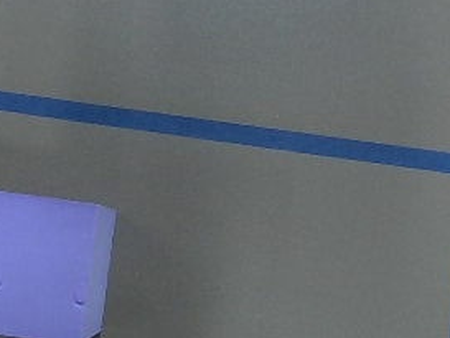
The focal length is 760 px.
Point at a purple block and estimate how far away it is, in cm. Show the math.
Location: (28, 254)
Endpoints: (18, 337), (38, 197)
Size in pixels = √((38 - 18)² + (337 - 197)²) = 141 px
Actual size ≈ 5.9 cm
Distance = focal length × actual size / size in pixels = 760 × 5.9 / 141 = 31.8 cm
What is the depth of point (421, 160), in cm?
37.4
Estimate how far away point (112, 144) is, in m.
0.384
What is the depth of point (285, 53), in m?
0.382
